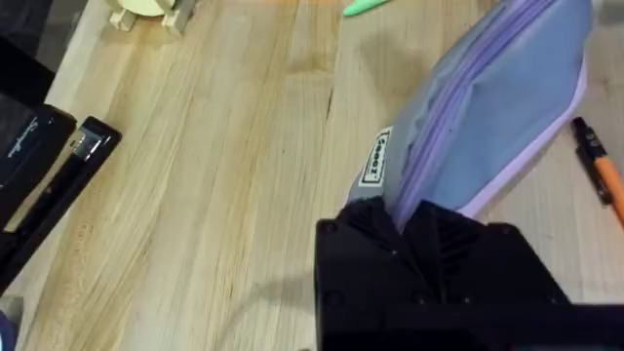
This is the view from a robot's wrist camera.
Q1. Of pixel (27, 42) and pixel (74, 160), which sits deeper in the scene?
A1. pixel (27, 42)

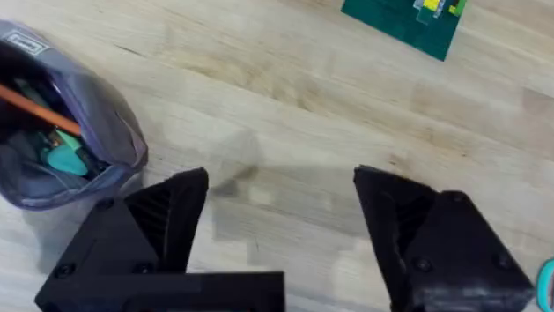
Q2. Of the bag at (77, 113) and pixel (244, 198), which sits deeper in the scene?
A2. pixel (244, 198)

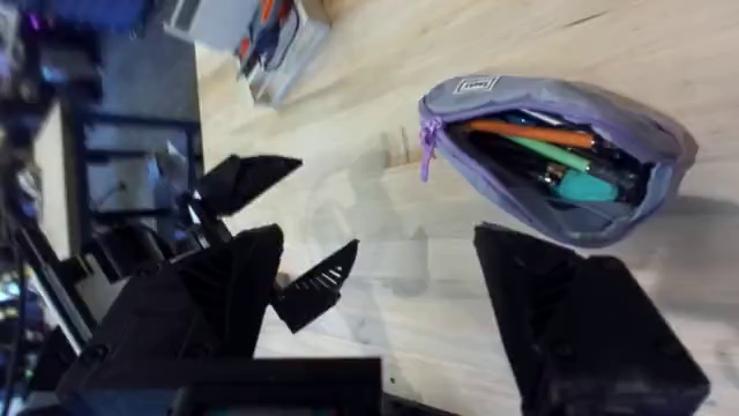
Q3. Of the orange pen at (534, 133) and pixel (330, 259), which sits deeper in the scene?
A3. pixel (330, 259)

